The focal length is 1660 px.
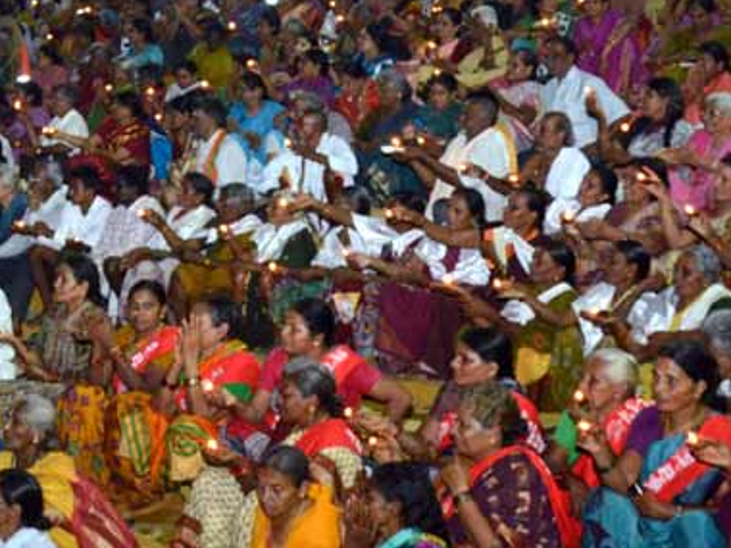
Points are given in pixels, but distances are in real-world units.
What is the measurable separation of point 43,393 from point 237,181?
305 cm

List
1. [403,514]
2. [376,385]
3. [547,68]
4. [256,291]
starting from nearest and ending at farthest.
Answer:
[403,514], [376,385], [256,291], [547,68]

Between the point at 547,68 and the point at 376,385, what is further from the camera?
the point at 547,68

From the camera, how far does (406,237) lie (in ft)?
27.1

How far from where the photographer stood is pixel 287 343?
6.72 metres

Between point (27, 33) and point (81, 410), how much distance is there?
8650 mm

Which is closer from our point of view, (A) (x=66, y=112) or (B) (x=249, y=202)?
(B) (x=249, y=202)

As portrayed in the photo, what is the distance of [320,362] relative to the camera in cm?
633

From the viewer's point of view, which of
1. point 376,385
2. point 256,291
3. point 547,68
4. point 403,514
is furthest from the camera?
point 547,68

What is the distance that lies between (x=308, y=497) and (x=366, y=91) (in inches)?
216

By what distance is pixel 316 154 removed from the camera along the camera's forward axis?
371 inches

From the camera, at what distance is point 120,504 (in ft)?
23.7

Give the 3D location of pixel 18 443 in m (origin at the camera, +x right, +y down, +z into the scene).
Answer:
(-1.35, 0.66, 6.37)

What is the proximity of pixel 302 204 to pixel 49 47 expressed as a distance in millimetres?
6364

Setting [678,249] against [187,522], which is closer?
[187,522]

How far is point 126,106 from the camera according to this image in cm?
1071

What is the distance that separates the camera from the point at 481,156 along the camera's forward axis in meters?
9.09

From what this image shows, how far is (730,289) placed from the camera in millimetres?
7223

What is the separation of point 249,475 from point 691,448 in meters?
1.47

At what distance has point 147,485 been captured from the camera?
7.20m

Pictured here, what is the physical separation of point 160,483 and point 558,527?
2.49m

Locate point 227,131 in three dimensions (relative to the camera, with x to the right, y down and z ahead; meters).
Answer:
(-0.84, -0.87, 10.12)

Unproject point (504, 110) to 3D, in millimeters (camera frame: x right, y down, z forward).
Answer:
(817, -965, 9854)
